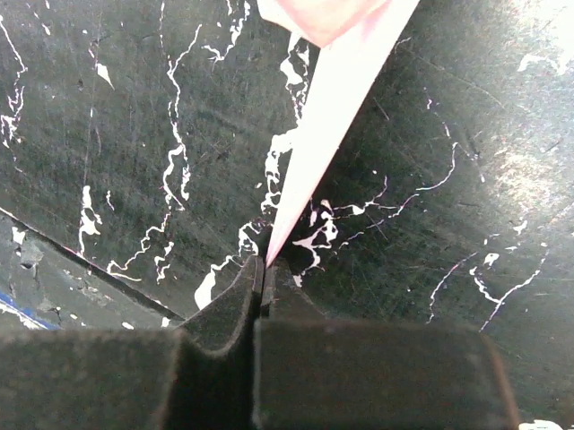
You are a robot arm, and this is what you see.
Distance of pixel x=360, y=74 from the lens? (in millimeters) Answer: 108 mm
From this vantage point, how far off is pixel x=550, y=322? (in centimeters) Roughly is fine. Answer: 13 cm
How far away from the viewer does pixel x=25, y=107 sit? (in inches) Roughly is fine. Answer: 6 in
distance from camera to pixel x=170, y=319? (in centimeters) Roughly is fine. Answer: 19 cm
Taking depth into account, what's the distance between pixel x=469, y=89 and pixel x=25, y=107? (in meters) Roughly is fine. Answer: 0.17 m
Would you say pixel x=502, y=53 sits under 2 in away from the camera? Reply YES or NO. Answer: NO
